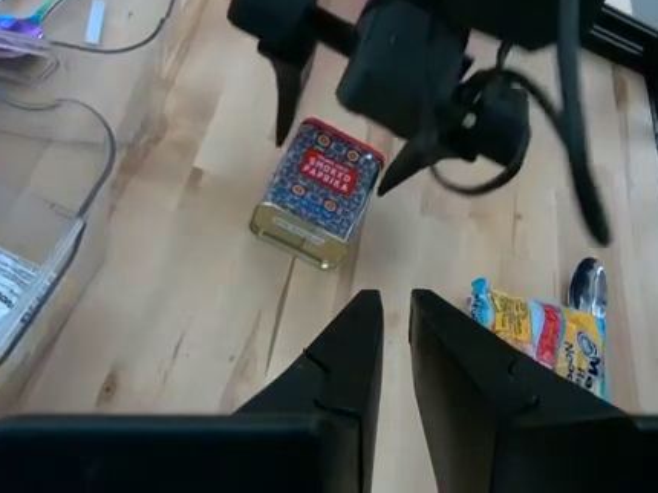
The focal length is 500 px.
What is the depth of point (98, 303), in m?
0.289
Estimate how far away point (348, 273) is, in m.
0.353
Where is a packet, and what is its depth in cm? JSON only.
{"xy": [551, 331], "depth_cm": 34.4}
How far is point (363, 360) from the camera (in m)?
0.072
